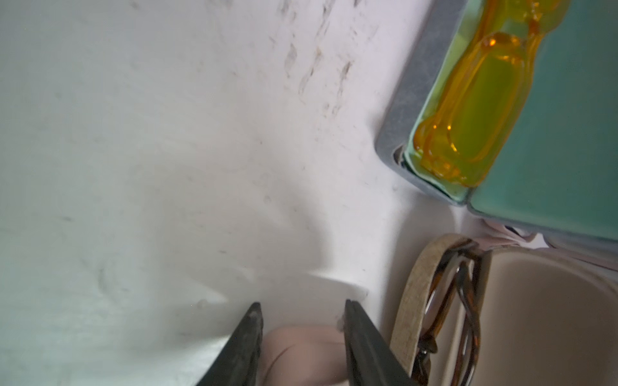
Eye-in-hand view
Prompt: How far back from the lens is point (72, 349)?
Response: Approx. 7.0 cm.

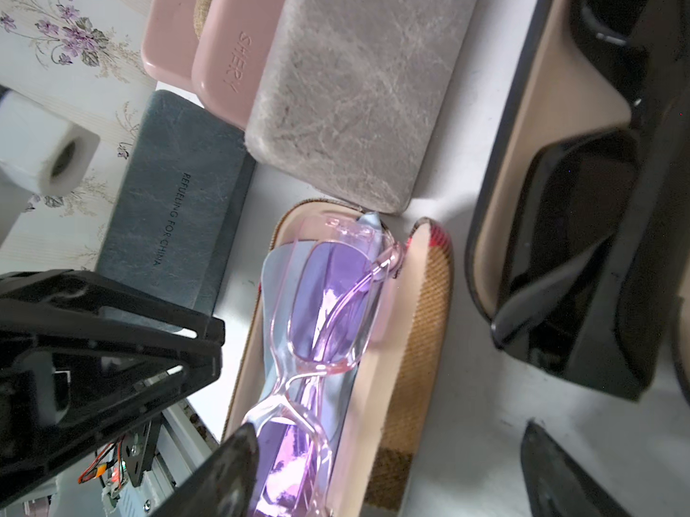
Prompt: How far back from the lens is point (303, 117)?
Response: Approx. 11.1 cm.

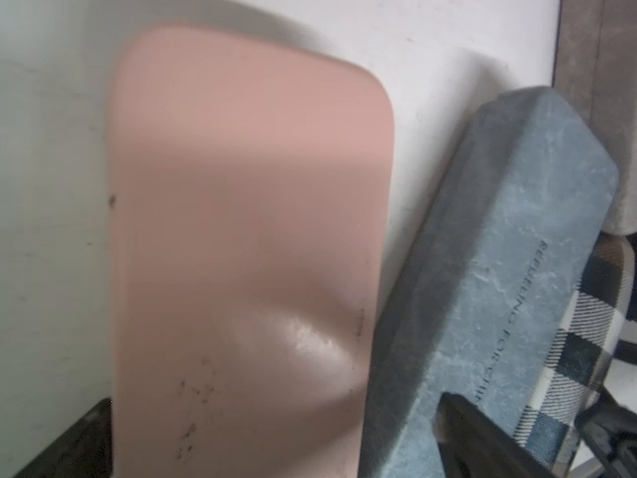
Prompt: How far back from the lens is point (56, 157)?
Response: Approx. 7.4 cm.

